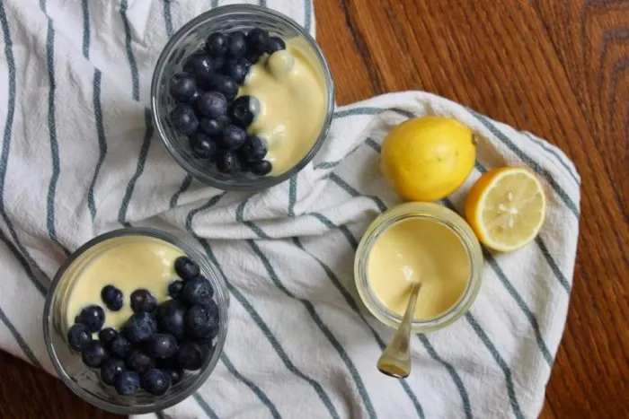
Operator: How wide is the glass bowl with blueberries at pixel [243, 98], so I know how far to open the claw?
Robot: It measures about 116 mm.
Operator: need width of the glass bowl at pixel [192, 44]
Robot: Around 117 mm, I'd say.
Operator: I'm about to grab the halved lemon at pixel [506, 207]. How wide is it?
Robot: My estimate is 58 mm.
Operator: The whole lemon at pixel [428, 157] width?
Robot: Around 55 mm across.
